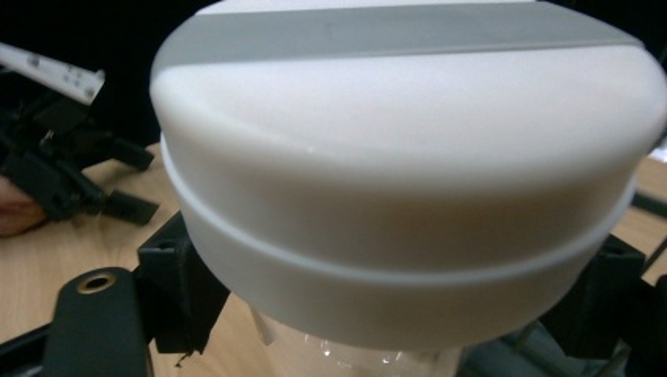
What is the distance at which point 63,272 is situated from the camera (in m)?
0.267

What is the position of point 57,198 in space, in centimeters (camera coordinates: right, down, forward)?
(-20.3, 0.8, 25.0)

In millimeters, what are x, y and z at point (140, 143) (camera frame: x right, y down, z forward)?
(-257, -60, 456)

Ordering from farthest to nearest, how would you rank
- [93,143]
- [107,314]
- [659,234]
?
[93,143] > [659,234] > [107,314]

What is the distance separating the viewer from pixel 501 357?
18.9 centimetres

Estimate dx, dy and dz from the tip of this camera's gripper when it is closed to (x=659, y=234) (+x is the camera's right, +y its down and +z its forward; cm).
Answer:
(26.2, 3.2, 16.9)

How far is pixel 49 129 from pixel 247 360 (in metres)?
0.229

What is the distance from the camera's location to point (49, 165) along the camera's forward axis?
25.1cm

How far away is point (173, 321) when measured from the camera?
0.231 ft

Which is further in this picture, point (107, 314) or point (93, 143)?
point (93, 143)

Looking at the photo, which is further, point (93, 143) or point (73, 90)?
point (93, 143)

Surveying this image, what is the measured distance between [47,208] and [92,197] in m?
0.028

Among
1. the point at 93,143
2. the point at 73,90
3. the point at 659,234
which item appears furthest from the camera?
the point at 93,143

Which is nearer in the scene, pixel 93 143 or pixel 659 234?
pixel 659 234

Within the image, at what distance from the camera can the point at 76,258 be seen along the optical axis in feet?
0.913

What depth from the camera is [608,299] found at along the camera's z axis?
0.221 feet

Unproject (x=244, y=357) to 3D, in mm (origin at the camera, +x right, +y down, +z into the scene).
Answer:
(-55, 105, 210)

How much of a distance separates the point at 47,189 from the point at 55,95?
0.069 m

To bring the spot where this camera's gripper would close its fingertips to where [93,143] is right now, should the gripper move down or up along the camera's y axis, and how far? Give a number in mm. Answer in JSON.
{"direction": "up", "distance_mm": 48}

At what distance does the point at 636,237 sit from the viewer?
27.9 centimetres

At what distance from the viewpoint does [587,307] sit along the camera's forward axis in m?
0.068

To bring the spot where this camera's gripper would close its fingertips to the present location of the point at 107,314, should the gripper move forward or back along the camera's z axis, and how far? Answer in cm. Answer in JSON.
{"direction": "back", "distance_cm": 5.8}

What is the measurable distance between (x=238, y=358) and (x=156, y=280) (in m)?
0.168

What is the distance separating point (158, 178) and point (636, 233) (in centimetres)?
45.6

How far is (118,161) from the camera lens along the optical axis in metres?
0.358

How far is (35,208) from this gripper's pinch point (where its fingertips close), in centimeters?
31.4

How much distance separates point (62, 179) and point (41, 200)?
0.066ft
